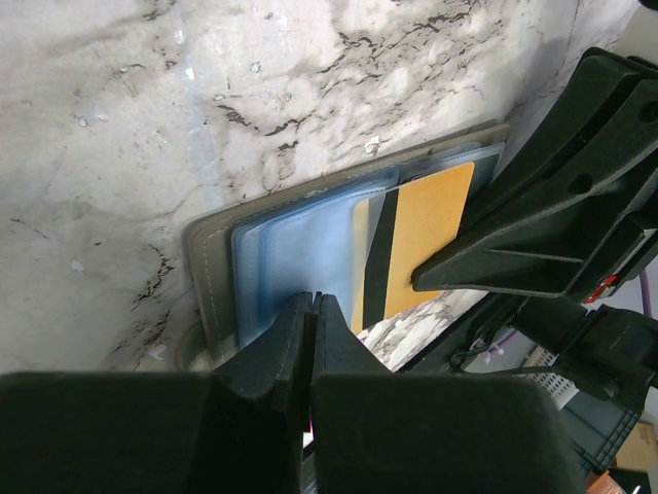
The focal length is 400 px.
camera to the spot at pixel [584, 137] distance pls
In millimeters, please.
169
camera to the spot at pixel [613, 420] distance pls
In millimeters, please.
2212
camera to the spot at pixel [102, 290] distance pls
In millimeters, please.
105
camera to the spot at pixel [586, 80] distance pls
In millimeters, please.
168
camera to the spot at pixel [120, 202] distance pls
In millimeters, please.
95
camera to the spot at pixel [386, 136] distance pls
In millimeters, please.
147
